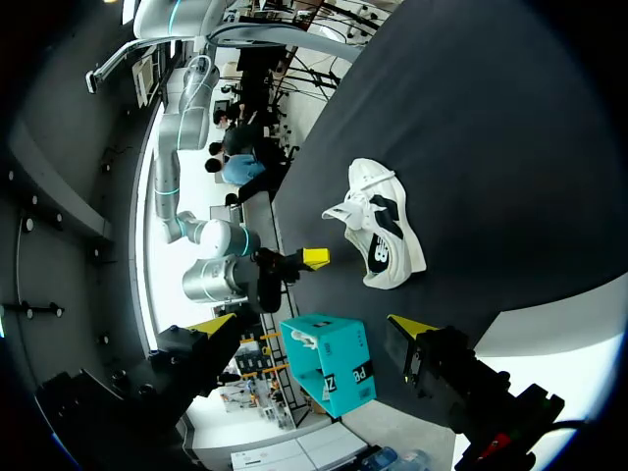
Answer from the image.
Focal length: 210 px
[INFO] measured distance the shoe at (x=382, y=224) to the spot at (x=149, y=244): 3.7 m
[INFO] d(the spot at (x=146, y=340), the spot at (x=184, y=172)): 3.0 m
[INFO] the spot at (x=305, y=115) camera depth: 2.3 m
